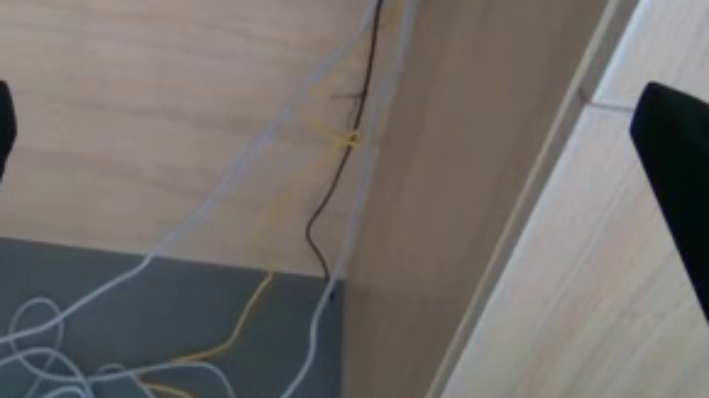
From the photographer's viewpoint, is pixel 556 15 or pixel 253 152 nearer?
pixel 556 15

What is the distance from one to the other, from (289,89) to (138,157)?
255 millimetres

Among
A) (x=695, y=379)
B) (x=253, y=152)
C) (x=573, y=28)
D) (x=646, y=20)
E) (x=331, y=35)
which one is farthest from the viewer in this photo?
(x=253, y=152)

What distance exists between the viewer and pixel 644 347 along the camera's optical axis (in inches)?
24.58

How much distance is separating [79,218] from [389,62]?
0.56m

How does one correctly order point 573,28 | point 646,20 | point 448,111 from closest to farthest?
point 646,20, point 573,28, point 448,111

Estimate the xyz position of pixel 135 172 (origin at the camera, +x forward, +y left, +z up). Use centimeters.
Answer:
(116.9, 32.1, 3.9)

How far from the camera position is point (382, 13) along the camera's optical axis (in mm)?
964

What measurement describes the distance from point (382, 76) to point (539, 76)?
1.676ft

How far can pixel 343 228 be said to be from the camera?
4.079 ft

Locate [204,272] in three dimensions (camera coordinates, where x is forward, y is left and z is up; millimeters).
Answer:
(1278, 238, -114)

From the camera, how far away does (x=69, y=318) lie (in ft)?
3.94

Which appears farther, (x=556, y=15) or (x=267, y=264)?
(x=267, y=264)

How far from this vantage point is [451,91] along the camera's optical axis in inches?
29.42

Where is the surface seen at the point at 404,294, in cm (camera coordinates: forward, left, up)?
(84.3, -4.7, -9.4)

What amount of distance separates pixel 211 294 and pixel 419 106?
0.54 m

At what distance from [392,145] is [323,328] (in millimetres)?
365

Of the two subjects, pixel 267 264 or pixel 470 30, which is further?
pixel 267 264

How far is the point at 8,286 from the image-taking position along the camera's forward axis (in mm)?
1215

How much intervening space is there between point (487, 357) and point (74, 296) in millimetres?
788

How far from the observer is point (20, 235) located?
1.27m

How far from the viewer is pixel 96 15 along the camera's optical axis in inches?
38.39

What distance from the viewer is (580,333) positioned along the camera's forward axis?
611 mm
